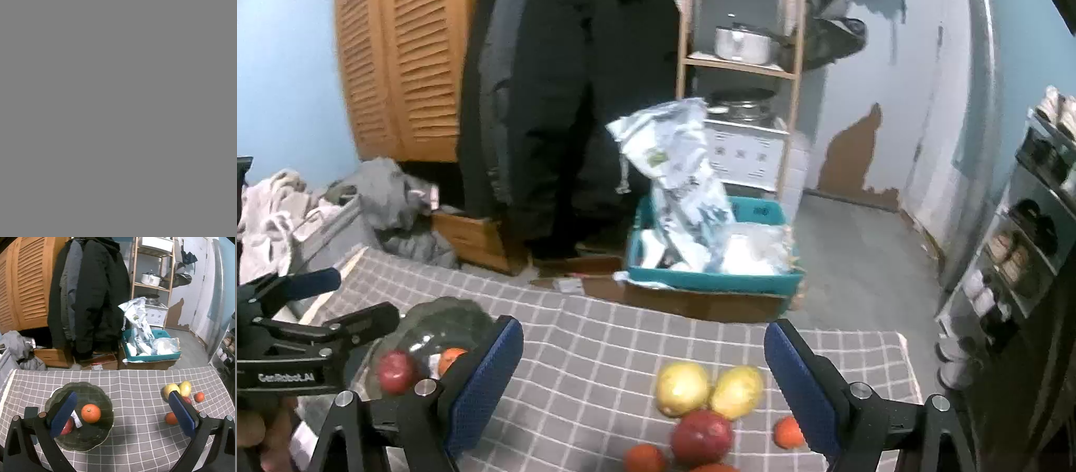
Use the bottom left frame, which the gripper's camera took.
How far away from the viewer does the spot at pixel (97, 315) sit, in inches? It's 22.4 in away.
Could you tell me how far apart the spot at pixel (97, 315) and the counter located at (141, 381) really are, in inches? Looks like 16.0 in.
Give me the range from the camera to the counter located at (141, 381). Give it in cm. About 43.5 cm.
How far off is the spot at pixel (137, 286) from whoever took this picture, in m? I'd say 0.883 m.
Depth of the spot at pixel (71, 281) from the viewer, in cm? Around 43.6 cm.
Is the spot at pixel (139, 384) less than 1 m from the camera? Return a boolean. true
